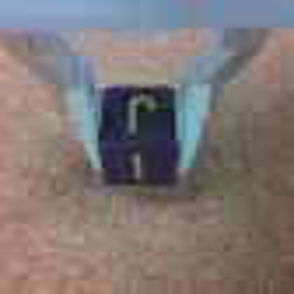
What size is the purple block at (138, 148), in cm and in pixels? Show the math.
Real size: about 4.6 cm
Opposite edges: (138, 89), (138, 183)
Size in pixels = 183 - 89 = 94 px
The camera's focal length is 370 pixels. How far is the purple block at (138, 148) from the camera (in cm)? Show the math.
Distance = focal length * real size / size in pixels = 370 * 4.6 / 94 = 18.1 cm
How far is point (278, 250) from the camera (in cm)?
18.7
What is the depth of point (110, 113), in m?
0.18
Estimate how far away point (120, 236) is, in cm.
19.9
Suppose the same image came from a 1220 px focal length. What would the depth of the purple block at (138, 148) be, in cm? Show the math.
Distance = focal length * real size / size in pixels = 1220 * 4.6 / 94 = 59.7 cm
